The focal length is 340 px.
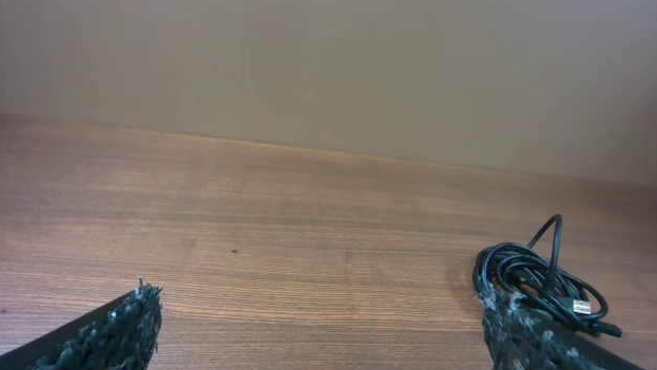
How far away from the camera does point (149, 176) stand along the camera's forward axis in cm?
46.0

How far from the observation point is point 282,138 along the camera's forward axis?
618 mm

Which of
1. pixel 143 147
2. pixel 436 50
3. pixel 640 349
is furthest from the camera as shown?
pixel 436 50

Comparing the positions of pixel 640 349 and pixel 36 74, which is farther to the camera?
pixel 36 74

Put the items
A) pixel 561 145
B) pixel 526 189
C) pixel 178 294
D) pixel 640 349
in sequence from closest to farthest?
pixel 178 294, pixel 640 349, pixel 526 189, pixel 561 145

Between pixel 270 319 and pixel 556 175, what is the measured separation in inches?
26.70

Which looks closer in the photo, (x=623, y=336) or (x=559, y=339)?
(x=559, y=339)

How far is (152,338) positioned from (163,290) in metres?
0.239

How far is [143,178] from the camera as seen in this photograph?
45.3cm

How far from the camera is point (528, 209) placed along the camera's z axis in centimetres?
55.7

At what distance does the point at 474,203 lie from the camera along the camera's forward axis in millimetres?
540

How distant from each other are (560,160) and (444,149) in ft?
0.822

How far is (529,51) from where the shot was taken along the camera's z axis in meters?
0.575

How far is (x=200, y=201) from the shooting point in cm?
42.9

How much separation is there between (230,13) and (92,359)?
0.541 metres

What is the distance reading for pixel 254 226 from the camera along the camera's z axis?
0.404 metres

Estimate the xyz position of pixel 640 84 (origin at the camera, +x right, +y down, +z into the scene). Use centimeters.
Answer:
(57.0, -18.3, 62.1)

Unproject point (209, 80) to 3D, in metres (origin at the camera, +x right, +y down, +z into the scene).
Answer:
(-0.195, -0.171, 0.558)

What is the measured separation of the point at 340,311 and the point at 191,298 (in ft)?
0.437

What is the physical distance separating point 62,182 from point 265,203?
0.249m

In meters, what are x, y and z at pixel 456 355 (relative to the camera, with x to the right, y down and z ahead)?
(0.110, 0.148, 0.293)

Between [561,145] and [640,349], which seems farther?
[561,145]

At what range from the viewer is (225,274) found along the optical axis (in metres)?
0.330
